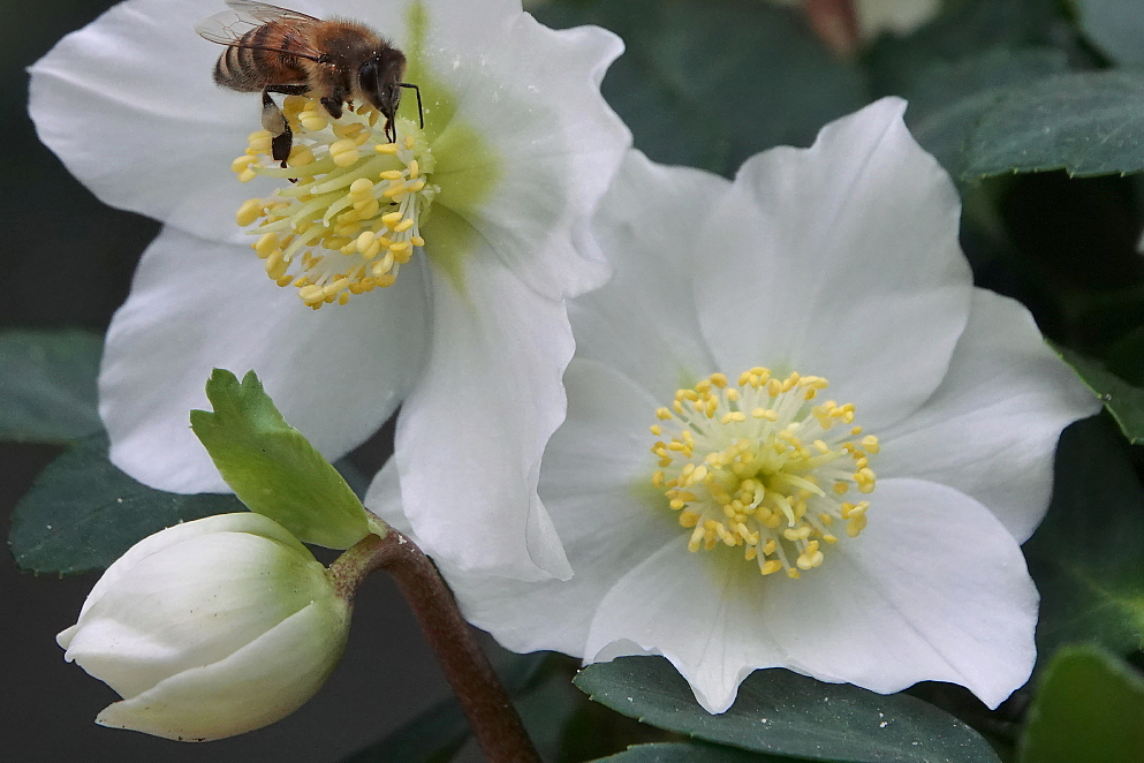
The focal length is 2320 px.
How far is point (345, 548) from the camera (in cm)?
16.2
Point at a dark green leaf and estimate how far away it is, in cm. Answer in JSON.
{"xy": [1121, 129], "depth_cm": 17.0}
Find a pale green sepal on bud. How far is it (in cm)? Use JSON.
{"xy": [209, 628], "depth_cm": 15.1}
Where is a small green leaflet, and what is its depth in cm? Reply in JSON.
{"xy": [275, 465], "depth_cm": 15.9}
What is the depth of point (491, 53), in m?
0.167
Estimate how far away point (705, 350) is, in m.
0.176
